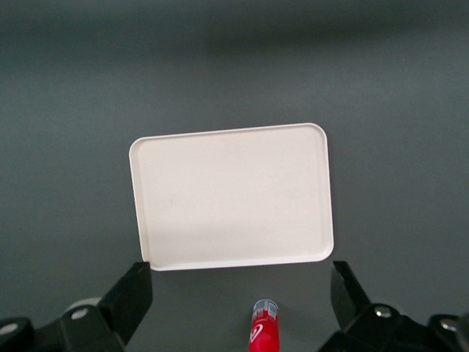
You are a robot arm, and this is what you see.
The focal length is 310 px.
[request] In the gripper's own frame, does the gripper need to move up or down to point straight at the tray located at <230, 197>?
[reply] down
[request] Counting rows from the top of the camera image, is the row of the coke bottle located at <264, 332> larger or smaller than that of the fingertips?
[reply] larger
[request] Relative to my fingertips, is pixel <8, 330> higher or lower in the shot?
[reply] lower
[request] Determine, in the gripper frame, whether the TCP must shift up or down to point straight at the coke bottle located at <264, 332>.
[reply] down
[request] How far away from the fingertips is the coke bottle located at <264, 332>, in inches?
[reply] 17.0 in
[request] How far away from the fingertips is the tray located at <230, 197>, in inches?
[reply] 17.6 in
